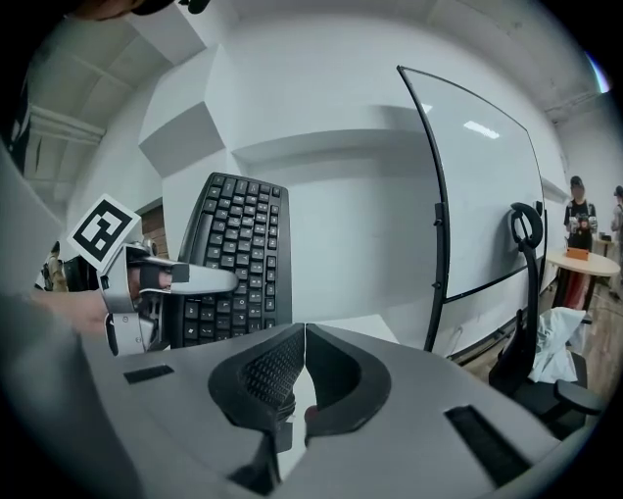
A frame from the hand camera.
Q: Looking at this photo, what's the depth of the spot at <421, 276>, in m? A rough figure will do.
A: 0.67
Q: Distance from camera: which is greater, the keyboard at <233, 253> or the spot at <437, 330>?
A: spot at <437, 330>
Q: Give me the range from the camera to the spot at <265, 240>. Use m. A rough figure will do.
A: 0.21
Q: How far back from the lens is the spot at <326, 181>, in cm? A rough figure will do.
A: 64
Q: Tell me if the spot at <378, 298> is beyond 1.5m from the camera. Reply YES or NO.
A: NO
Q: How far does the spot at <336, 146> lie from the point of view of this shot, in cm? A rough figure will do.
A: 59
